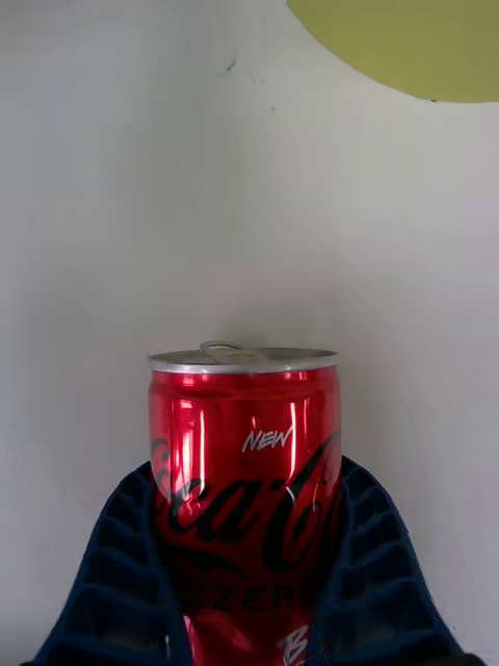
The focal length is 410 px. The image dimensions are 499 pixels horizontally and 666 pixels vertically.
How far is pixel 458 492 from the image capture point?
146mm

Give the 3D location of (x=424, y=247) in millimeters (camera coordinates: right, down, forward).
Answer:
(63, -31, 144)

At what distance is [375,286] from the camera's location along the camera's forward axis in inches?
5.67

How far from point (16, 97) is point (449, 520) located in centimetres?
21.5

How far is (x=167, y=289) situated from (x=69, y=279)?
0.035 metres

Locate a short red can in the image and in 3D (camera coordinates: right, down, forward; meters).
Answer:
[245, 488], at (-0.001, 0.041, 0.108)

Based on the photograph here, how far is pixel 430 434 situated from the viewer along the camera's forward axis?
0.476 ft

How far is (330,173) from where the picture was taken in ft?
0.470

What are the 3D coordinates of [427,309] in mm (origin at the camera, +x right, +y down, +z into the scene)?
(64, -9, 144)

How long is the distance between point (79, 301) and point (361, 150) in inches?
4.43

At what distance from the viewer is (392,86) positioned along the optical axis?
0.468ft

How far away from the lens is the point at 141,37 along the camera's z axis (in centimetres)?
14.2

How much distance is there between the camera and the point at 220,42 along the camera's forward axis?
142 millimetres

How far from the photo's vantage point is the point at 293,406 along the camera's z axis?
0.112m

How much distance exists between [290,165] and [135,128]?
2.20 inches
